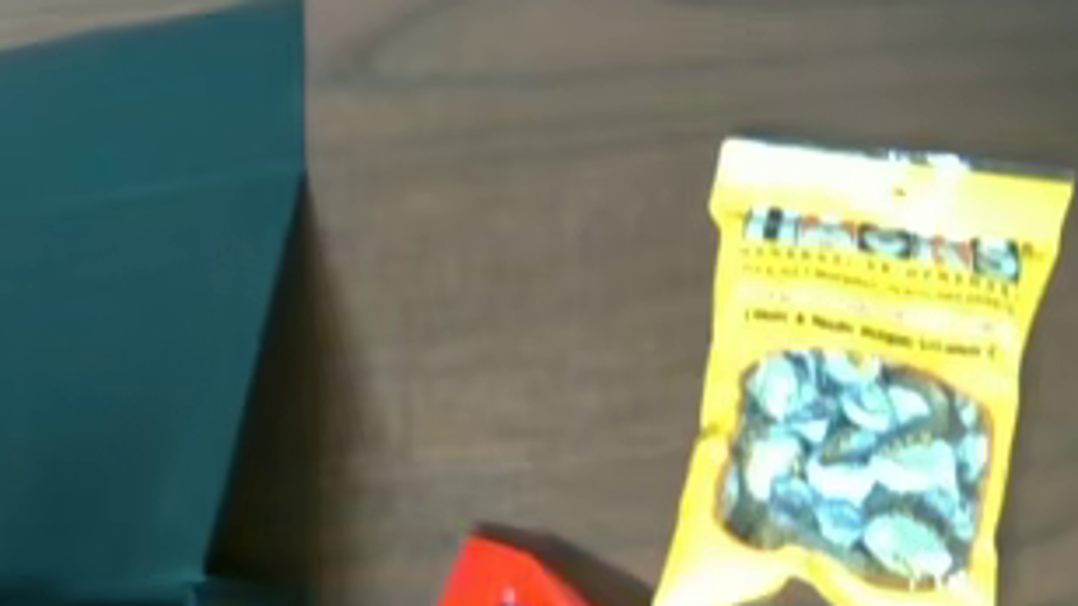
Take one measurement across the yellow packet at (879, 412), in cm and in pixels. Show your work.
Actual size ≈ 9.4 cm
Endpoints: (705, 383), (1009, 434)
Size in pixels = √((1009 − 705)² + (434 − 383)²) = 308 px
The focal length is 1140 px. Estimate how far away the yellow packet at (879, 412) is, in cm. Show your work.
Depth = focal length × actual size ÷ size in pixels = 1140 × 9.4 ÷ 308 = 34.8 cm
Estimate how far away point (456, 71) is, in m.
0.443
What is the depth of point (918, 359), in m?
0.358
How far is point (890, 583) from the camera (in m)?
0.341
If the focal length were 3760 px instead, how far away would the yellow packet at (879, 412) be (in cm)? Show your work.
Depth = focal length × actual size ÷ size in pixels = 3760 × 9.4 ÷ 308 = 114.8 cm
